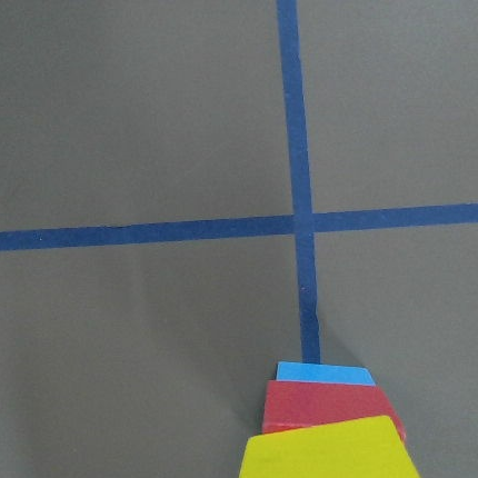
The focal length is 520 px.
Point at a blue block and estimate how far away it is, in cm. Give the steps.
Pixel: (291, 371)
Edge pixels: (277, 371), (370, 375)
Span in the image = √((370 − 277)² + (375 − 371)²) = 93 px
Real span ≈ 4.7 cm
Depth = focal length × real span ÷ span in the image = 520 × 4.7 ÷ 93 = 26.3 cm
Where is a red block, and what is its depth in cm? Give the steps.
Pixel: (296, 405)
Edge pixels: (264, 406), (394, 412)
Span in the image = √((394 − 264)² + (412 − 406)²) = 130 px
Real span ≈ 5.2 cm
Depth = focal length × real span ÷ span in the image = 520 × 5.2 ÷ 130 = 20.8 cm
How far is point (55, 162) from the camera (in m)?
0.264
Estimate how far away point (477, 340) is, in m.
0.274
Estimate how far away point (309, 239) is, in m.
0.268
